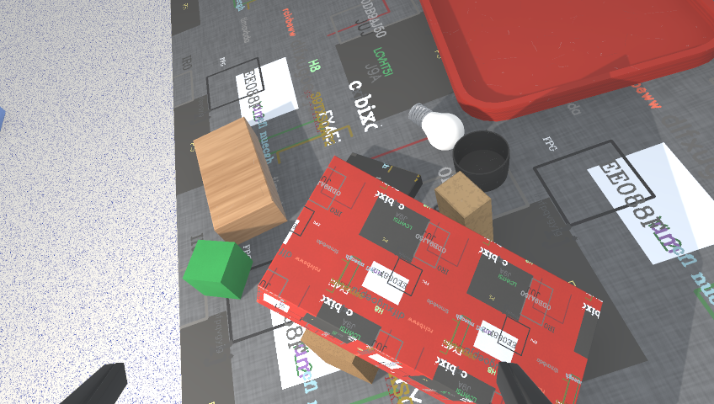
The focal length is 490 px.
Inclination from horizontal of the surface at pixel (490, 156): 0 degrees
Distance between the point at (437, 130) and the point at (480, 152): 4cm
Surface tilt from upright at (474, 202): 89 degrees
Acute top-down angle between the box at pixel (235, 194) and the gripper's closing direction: 69 degrees
